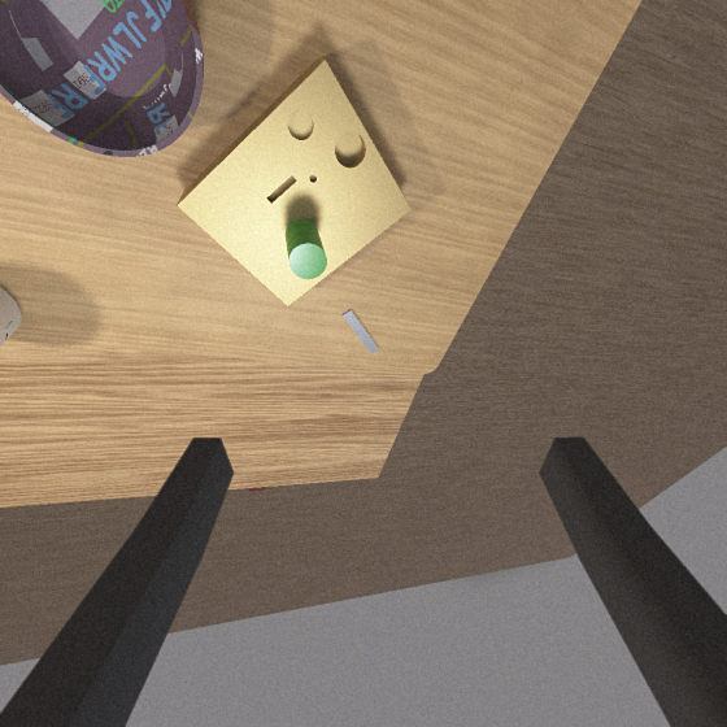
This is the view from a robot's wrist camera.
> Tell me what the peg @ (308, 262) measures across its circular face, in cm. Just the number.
2.7
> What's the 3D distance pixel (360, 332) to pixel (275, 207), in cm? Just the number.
17.6
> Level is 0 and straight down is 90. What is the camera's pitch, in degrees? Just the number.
47
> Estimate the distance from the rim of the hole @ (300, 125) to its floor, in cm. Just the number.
0.6
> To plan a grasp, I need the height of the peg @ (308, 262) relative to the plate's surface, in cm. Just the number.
4.8
